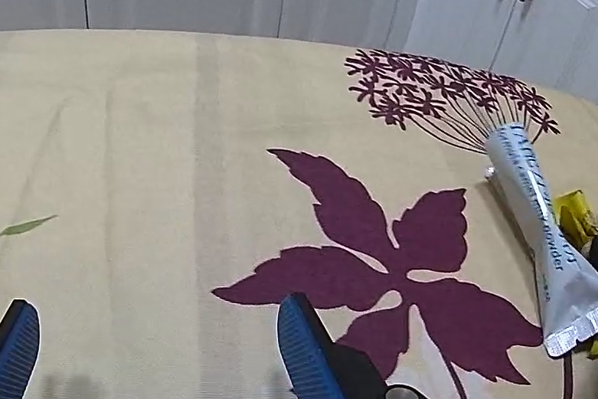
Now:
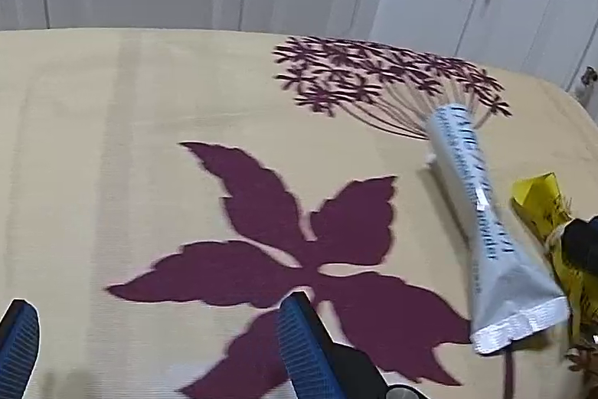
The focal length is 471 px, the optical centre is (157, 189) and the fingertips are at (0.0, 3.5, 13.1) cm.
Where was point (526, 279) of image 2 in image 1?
[587, 286]
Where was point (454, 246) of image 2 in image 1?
[515, 256]
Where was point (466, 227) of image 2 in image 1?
[529, 239]
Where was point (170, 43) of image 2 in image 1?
[246, 50]
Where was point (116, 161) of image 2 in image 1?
[207, 165]
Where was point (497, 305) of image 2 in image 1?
[564, 311]
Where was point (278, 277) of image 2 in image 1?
[371, 282]
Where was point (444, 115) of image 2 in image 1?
[504, 134]
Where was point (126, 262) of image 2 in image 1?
[228, 265]
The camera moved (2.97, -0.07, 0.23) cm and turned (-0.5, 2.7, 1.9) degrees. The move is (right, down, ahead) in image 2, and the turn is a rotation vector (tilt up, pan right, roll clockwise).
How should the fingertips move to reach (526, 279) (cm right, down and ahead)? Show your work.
In image 1: (587, 286)
Lens distortion: too large to triangulate
Estimated depth: about 12.9 cm
Right of the camera: about 13.4 cm
Down from the camera: about 3.3 cm
Offset = (right, down, depth) - fingertips = (13.4, 3.3, 12.9) - (0.0, 3.5, 13.1) = (13.4, -0.2, -0.2) cm
Would the fingertips close on that exact spot? no
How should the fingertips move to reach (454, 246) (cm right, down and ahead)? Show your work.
In image 1: (515, 256)
Lens distortion: too large to triangulate
Estimated depth: about 16.8 cm
Right of the camera: about 12.5 cm
Down from the camera: about 2.4 cm
Offset = (right, down, depth) - fingertips = (12.5, 2.4, 16.8) - (0.0, 3.5, 13.1) = (12.5, -1.1, 3.7) cm
Would the fingertips close on that exact spot? no
